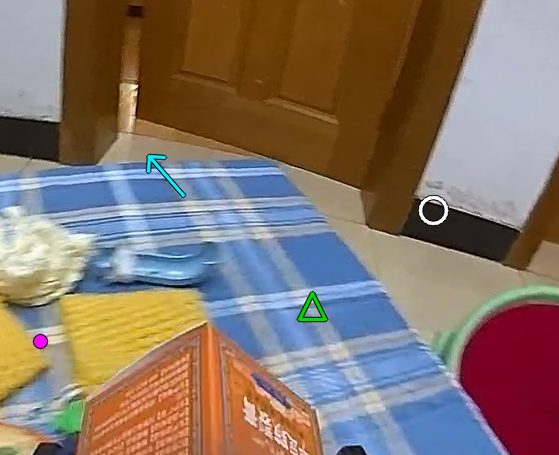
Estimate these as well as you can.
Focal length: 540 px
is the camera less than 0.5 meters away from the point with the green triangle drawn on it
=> Yep.
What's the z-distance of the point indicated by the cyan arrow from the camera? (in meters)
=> 1.57
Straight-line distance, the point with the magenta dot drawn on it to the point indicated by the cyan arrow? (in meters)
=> 1.37
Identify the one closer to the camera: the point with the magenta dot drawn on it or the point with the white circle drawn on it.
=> point with the magenta dot drawn on it
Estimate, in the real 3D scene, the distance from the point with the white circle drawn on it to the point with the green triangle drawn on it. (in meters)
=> 1.23
